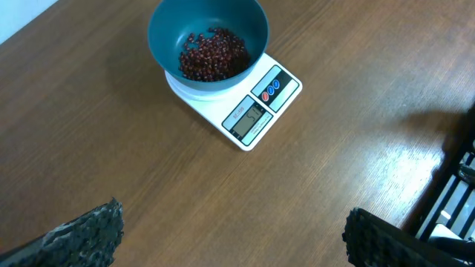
<question>what move, relative to the hand itself, reaches the bowl seen at (208, 37)
Use cm. No need to be exact.</question>
<answer>left by 5, up by 4, forward by 36</answer>
